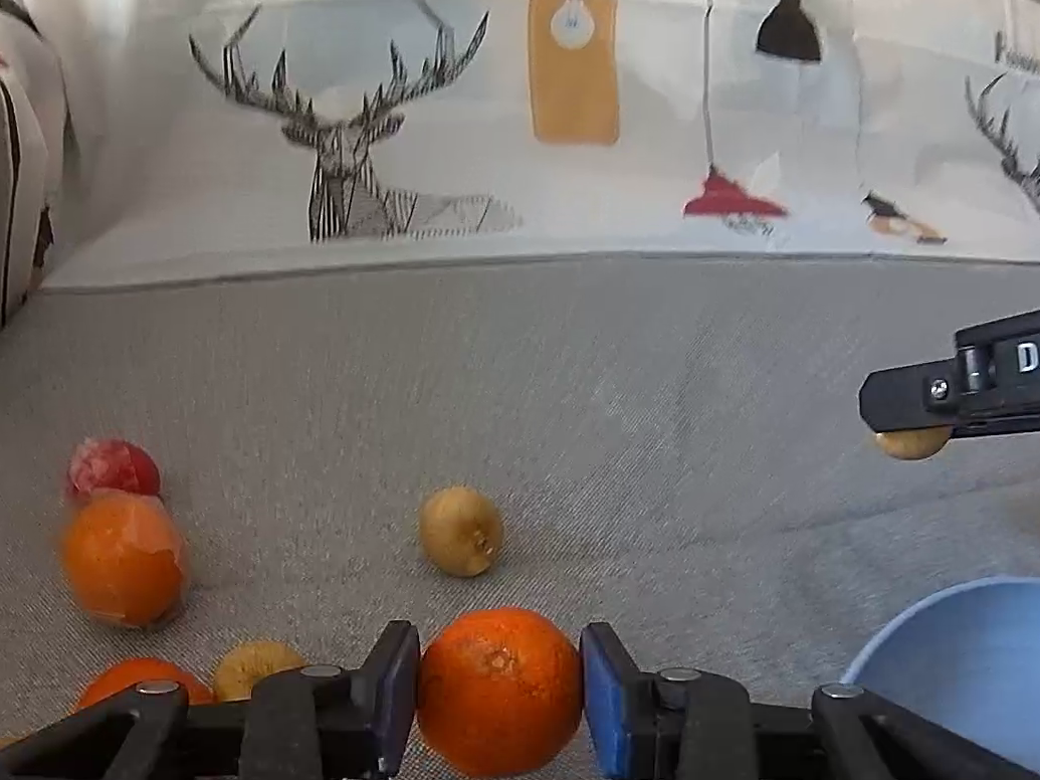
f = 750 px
**Question:** If this photo were rotated 90 degrees clockwise, would the red fruit at [102, 462] end up below or above the small brown fruit at [460, 521]?
**Answer:** Above.

**Question:** If the robot turned its wrist camera as little as possible so that the red fruit at [102, 462] just slipped out of view, would it turn left or right?
**Answer:** Right.

